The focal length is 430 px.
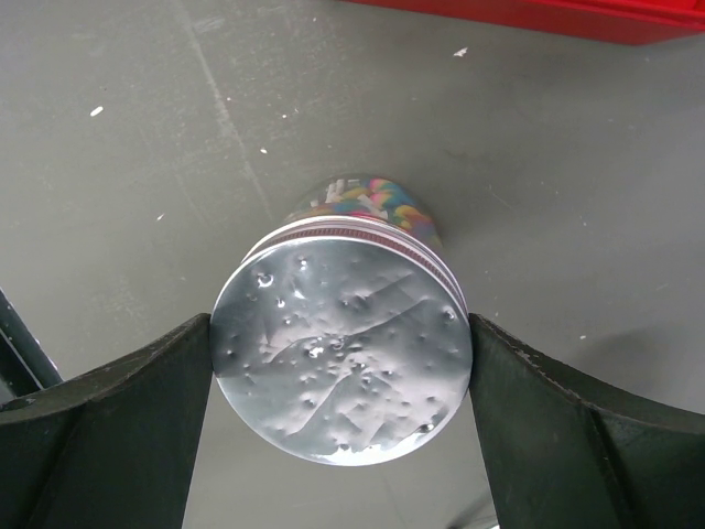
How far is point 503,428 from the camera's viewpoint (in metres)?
0.112

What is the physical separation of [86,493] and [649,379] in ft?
0.939

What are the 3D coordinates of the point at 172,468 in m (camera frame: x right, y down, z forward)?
(-0.047, 0.052, 0.112)

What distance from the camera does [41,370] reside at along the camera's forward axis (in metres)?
0.297

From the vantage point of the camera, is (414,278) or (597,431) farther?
(414,278)

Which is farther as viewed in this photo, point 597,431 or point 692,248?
point 692,248

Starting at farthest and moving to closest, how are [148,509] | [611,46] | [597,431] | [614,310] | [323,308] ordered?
1. [614,310]
2. [611,46]
3. [323,308]
4. [148,509]
5. [597,431]

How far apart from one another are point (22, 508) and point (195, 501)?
304 millimetres

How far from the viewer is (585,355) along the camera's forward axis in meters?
0.251

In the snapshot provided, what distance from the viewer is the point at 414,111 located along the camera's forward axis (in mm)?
211

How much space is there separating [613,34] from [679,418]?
176 millimetres

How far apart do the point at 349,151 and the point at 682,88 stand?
15.8 centimetres

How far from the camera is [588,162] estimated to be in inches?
8.38

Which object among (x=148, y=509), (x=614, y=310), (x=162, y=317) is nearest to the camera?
(x=148, y=509)

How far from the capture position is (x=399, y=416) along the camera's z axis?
13.7 cm

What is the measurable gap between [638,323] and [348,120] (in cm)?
19.6

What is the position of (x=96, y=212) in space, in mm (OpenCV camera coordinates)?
(-146, -32, 245)

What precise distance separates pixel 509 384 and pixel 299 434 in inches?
2.78

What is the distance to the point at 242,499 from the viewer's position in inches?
12.46

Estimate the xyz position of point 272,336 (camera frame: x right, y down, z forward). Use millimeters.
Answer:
(-24, 20, 129)

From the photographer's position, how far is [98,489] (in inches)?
3.12

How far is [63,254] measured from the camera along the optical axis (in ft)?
0.840
